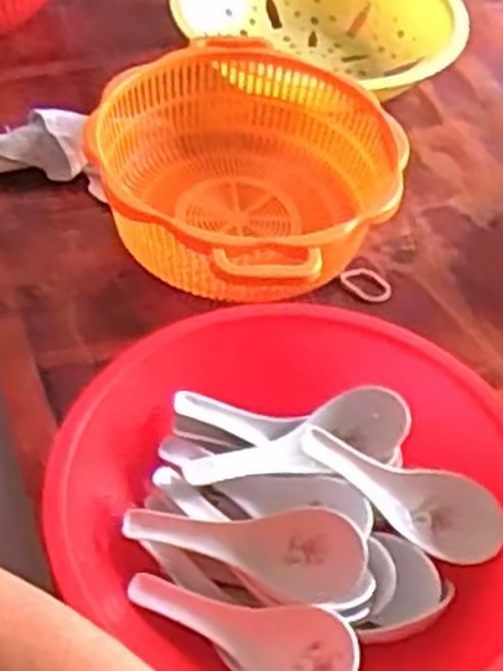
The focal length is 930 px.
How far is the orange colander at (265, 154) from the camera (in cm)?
67.9
